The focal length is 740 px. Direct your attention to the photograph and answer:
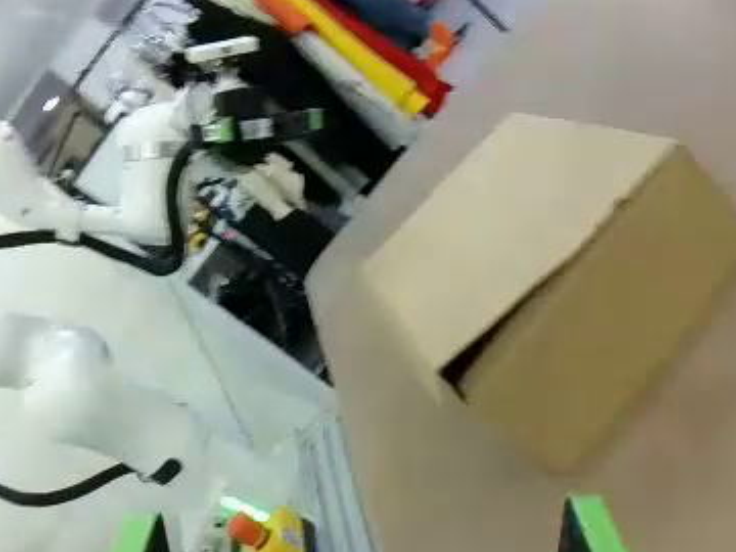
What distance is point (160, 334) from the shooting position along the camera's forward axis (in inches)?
78.57

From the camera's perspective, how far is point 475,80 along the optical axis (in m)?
1.032

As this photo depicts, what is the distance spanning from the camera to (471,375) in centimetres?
39.3

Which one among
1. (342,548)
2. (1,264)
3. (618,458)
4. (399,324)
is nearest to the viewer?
(618,458)

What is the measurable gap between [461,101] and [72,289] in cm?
129.5

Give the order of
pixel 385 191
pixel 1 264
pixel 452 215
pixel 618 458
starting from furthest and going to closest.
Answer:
pixel 1 264, pixel 385 191, pixel 452 215, pixel 618 458

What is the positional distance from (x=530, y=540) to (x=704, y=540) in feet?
0.387

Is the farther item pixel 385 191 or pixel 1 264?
pixel 1 264

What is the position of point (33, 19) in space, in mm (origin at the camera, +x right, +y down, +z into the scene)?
(-2226, -1742, 4443)

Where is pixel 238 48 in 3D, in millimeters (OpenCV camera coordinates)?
(-151, -267, 834)

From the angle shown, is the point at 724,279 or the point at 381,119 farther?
the point at 381,119

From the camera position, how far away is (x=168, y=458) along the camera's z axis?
892mm

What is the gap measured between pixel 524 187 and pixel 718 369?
17.8 centimetres

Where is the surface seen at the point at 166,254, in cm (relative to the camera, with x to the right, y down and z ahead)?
(-24.1, -2.7, 86.8)

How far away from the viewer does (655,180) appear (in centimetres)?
37.0

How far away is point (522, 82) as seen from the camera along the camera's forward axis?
2.852ft

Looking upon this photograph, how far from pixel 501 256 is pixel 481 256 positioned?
0.95 inches

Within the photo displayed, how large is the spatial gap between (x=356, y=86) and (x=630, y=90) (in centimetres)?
135.5

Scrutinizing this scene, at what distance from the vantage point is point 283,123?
0.799 meters

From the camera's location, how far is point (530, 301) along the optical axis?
1.274ft

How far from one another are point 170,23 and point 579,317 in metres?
1.936

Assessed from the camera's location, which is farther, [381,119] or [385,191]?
[381,119]

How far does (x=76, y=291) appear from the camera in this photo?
1893mm
